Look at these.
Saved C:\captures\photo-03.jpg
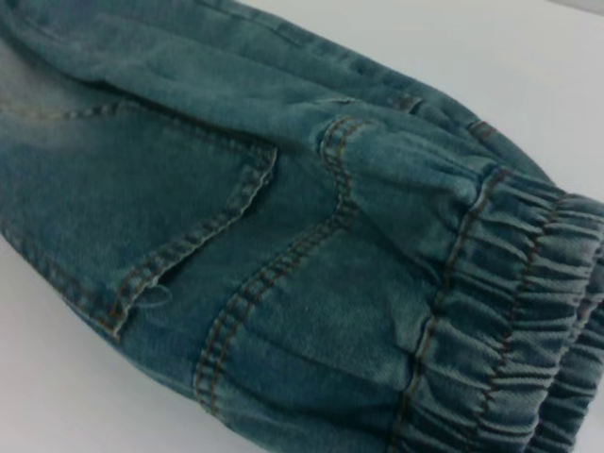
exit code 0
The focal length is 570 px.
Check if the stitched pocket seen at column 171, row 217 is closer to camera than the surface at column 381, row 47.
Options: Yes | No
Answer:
Yes
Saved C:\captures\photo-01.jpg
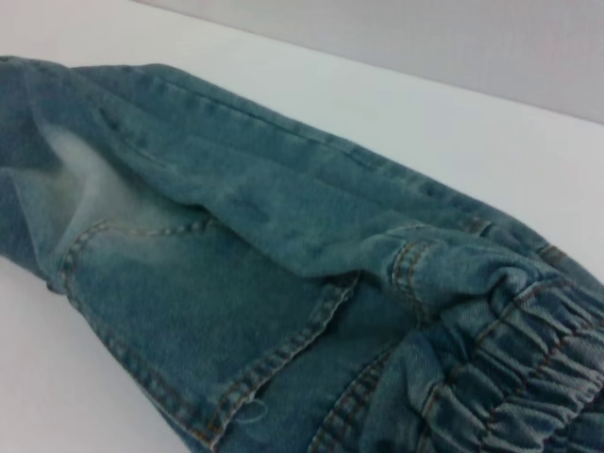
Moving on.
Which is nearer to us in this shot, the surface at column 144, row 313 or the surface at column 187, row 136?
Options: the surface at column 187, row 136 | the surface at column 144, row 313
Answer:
the surface at column 144, row 313
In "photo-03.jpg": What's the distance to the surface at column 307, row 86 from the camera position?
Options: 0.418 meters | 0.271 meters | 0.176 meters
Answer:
0.271 meters
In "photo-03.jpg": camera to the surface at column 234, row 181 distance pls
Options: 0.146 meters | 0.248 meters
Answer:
0.248 meters
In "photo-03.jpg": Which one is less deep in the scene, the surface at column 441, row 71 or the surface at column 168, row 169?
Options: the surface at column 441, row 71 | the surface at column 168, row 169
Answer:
the surface at column 168, row 169
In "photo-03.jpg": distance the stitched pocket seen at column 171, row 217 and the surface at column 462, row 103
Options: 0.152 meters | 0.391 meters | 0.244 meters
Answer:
0.152 meters
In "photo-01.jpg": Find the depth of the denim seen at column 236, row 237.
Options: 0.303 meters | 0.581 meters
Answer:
0.303 meters
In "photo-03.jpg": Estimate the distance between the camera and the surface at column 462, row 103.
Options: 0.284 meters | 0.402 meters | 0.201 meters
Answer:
0.284 meters
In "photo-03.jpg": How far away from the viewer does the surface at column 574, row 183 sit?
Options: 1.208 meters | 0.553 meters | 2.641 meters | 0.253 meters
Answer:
0.253 meters
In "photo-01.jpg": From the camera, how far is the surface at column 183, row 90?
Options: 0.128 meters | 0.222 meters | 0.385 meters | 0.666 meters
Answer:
0.385 meters
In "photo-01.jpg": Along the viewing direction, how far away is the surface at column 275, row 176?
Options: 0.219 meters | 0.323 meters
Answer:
0.323 meters
